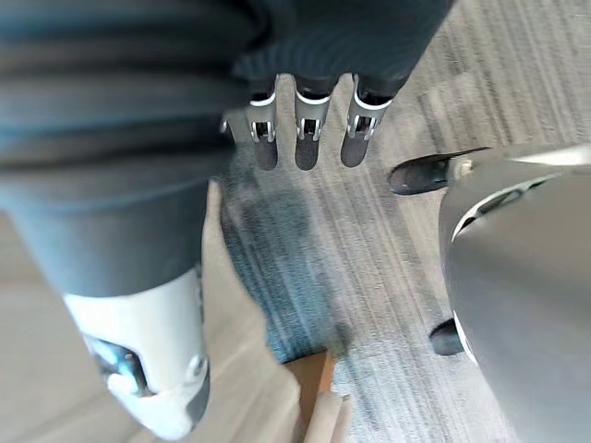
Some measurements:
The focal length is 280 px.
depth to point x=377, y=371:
0.636 metres.
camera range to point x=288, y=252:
0.627 metres.
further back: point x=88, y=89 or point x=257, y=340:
Point x=257, y=340.
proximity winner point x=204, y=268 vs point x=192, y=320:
Point x=192, y=320.
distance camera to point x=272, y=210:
0.618 metres.
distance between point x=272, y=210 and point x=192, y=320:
0.552 metres.
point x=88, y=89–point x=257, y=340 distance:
0.357 metres.
